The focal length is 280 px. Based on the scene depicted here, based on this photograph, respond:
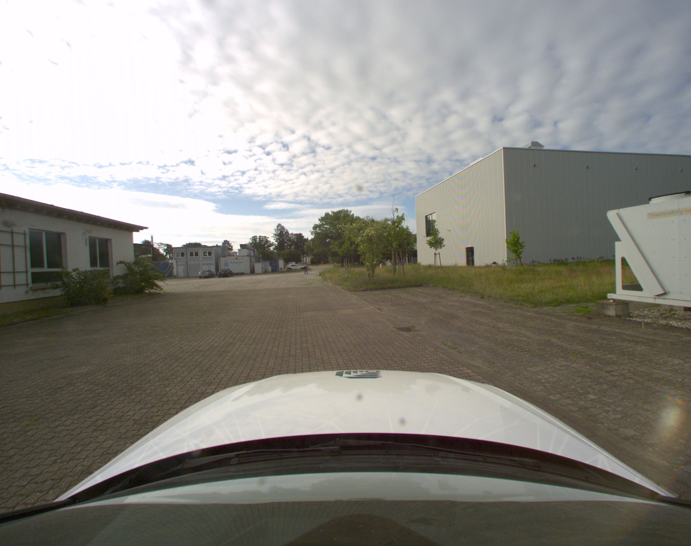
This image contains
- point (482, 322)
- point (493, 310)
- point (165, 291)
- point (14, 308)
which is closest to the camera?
point (482, 322)

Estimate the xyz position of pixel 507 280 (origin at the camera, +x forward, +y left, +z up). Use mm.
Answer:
(13647, -8206, -378)

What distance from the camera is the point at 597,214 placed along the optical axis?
3431 cm

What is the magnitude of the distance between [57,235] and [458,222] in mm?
42630

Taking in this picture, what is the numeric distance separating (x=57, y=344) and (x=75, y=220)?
9.25 metres

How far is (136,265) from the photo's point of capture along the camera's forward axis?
16717mm

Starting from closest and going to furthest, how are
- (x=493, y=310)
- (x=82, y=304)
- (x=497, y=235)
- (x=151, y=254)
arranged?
1. (x=493, y=310)
2. (x=82, y=304)
3. (x=497, y=235)
4. (x=151, y=254)

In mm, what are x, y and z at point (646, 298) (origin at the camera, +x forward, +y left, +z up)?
(5527, -6255, -513)

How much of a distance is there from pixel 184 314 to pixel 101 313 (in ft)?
12.0

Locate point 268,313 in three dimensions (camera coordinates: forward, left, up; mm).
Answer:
(9445, 2579, -1345)

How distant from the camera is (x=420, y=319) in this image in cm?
759

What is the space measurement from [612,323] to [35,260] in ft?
61.7

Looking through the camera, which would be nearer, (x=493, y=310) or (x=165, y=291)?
(x=493, y=310)

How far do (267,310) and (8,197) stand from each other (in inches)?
364

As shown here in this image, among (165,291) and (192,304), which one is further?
(165,291)

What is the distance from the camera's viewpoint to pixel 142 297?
50.7ft

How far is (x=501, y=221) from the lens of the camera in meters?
33.0

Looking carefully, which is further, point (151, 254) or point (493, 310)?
point (151, 254)

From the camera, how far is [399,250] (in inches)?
695

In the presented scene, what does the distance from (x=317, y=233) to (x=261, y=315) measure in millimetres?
70991

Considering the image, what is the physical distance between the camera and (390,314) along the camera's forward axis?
8507mm

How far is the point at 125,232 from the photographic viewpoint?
16709 millimetres

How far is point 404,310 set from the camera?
8990 millimetres
